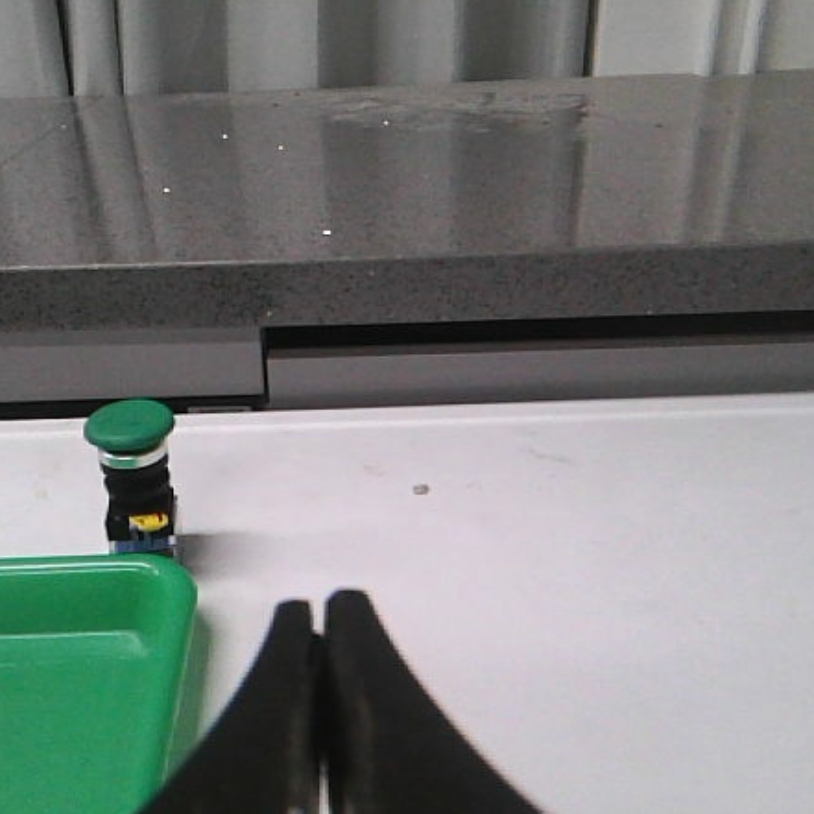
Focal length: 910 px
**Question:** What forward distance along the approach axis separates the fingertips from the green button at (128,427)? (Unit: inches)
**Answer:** Still 10 inches.

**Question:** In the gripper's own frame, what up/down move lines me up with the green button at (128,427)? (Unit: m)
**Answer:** The gripper's vertical error to the green button at (128,427), expressed in its own frame, is 0.07 meters down.

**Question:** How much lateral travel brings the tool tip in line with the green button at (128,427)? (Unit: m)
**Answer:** Roughly 0.08 meters to the left for the green button at (128,427).

